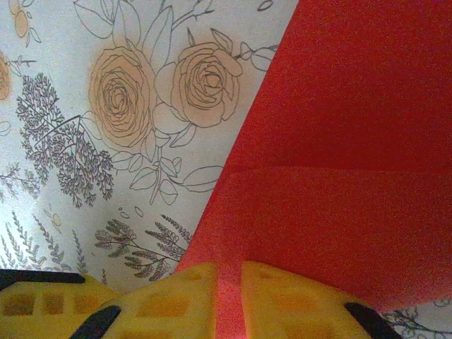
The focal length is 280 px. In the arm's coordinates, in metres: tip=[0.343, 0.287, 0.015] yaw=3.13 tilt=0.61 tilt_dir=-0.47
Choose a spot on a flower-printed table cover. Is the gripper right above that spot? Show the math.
Flower-printed table cover: at (128, 95)
Going straight down, the gripper lands at: (231, 274)
Error right in the picture ≈ -0.045 m
Error up in the picture ≈ 0.061 m
Picture right, in the arm's axes = (cos(yaw), sin(yaw)) = (cos(3.13), sin(3.13)) = (-1.000, 0.012)
Picture up, in the arm's axes = (-sin(yaw), cos(yaw)) = (-0.012, -1.000)
Move = error right × picture right + error up × picture up = -0.045 × (-1.000, 0.012) + 0.061 × (-0.012, -1.000) = (0.044, -0.062) m
Target = tip + move = (0.343, 0.287) + (0.044, -0.062) = (0.387, 0.225) m
Length of the move = √(0.044² + (-0.062)²) = 0.076 m
Lined up (within 0.02 m)? 0.076 ≥ 0.02, so no
